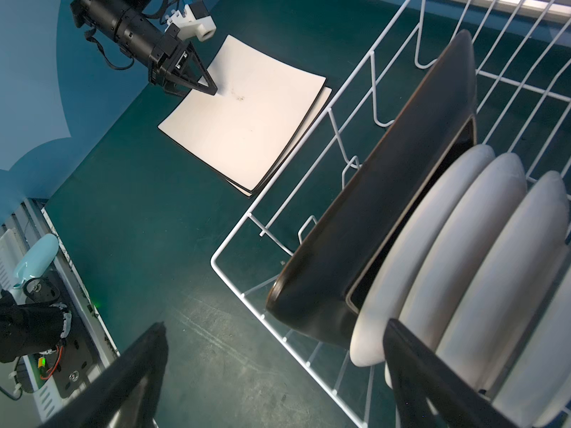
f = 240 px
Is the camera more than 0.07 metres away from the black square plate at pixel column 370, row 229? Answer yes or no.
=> Yes.
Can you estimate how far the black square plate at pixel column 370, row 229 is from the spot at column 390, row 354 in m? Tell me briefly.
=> Around 0.061 metres, point to point.
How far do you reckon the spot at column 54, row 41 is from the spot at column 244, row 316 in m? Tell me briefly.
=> Just about 0.593 metres.
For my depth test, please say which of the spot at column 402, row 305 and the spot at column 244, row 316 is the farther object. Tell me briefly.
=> The spot at column 244, row 316, by depth.
